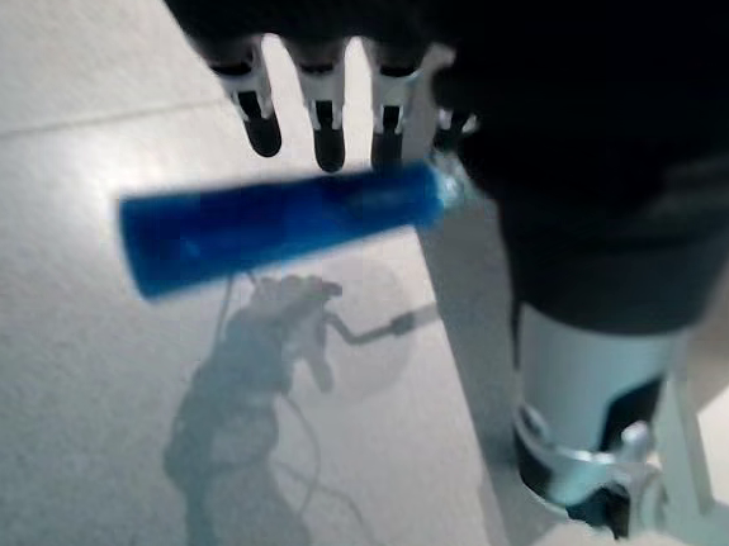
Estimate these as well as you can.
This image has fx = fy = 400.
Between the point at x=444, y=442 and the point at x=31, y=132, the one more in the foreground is the point at x=31, y=132.
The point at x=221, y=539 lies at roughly 38.6 centimeters from the camera.
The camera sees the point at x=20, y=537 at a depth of 32.8 centimeters.
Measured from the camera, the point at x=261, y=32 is 8.5 centimeters away.
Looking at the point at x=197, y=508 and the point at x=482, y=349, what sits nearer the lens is the point at x=197, y=508.
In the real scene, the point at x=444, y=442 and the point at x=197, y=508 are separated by 29.4 centimeters, point to point.
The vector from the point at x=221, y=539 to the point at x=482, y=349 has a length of 38.1 centimeters.
